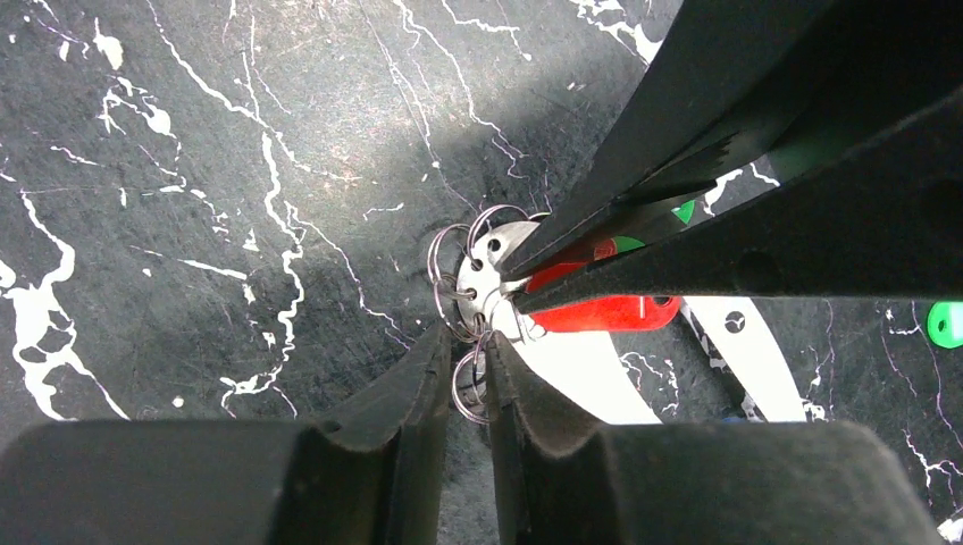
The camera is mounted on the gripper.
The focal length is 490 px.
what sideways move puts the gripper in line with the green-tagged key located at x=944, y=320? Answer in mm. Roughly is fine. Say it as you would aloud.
two hundred six millimetres right
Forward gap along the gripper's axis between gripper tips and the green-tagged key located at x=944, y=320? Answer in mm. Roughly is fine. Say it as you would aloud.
thirty-eight millimetres
